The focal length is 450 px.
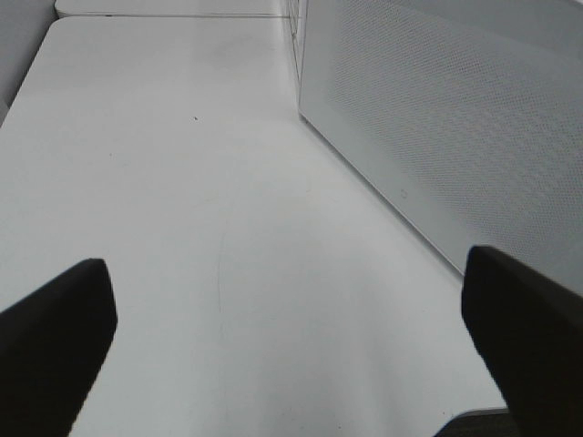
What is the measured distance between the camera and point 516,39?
0.889ft

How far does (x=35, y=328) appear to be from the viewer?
8.8 cm

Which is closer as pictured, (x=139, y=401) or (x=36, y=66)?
(x=139, y=401)

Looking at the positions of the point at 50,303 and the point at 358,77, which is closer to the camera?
the point at 50,303

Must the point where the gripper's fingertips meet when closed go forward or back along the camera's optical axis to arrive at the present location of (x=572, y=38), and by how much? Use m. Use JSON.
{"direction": "forward", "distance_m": 0.122}

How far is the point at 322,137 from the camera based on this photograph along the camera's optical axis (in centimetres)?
52.9

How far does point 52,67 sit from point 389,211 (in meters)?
0.465

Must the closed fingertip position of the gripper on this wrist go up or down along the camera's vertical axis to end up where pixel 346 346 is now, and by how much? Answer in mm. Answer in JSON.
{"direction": "down", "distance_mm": 90}

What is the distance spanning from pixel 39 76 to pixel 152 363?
1.360 feet

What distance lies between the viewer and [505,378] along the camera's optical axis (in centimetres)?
10.5

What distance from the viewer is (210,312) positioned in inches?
15.07

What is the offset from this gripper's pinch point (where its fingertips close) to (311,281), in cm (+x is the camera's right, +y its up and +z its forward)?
(2.0, -4.4, 28.6)

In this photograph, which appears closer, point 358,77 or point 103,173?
point 358,77

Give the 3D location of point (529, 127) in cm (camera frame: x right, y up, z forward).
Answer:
(15.1, 4.5, 28.7)

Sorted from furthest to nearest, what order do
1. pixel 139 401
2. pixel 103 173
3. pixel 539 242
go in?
1. pixel 103 173
2. pixel 139 401
3. pixel 539 242

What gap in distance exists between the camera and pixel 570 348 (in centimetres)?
8.2

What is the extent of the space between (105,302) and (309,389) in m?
0.268

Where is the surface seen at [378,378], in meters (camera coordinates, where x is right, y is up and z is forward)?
(0.070, -0.141, 0.356)

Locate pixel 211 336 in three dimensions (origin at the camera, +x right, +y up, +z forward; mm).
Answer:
(-64, -113, 370)

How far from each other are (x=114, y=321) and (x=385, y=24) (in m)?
0.314

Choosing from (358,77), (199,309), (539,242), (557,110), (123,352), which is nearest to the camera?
(557,110)

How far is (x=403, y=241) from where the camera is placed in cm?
43.9

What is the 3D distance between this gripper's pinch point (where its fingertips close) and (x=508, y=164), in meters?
0.249

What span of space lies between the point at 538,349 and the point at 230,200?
1.269ft

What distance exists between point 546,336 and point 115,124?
0.517m

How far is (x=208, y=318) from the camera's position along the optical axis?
38.0 centimetres

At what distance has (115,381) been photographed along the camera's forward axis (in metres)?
0.345
